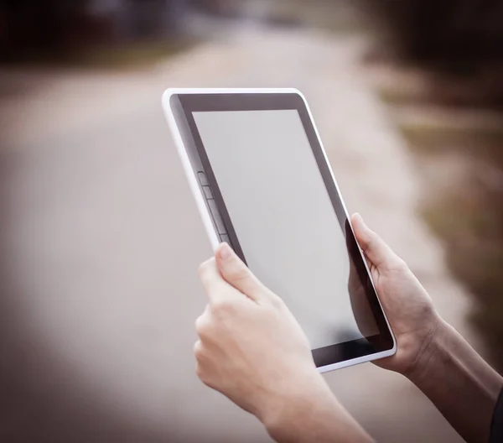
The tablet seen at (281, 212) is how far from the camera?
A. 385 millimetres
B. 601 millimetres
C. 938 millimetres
B
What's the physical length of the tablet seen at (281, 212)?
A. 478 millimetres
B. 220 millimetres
B
